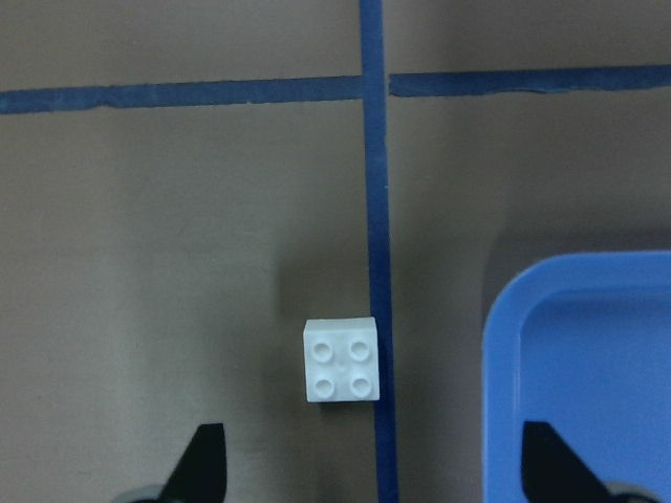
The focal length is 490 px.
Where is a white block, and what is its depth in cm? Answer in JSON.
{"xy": [341, 346], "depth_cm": 21.2}
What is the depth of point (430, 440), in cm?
23.7
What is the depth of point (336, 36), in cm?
21.4
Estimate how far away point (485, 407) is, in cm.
20.2
